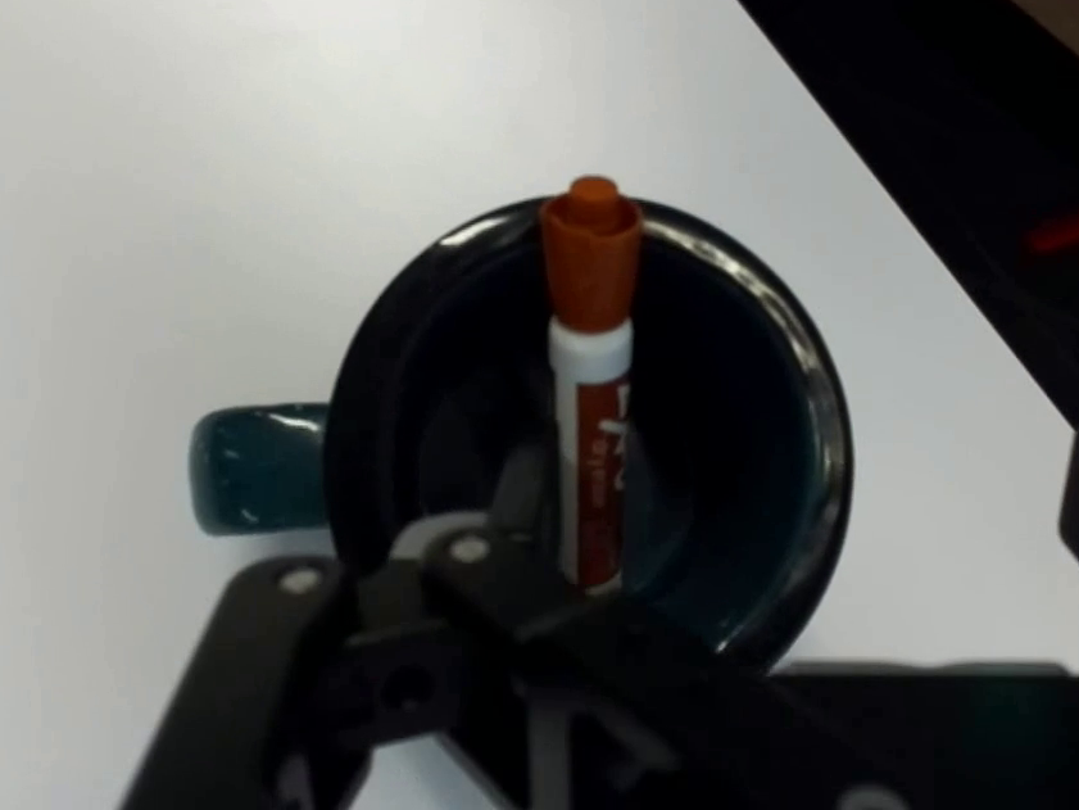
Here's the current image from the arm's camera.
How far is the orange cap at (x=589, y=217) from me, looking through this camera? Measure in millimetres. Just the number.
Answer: 170
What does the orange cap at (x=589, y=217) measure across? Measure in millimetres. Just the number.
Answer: 18
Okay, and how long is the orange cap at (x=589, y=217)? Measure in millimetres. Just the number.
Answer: 30
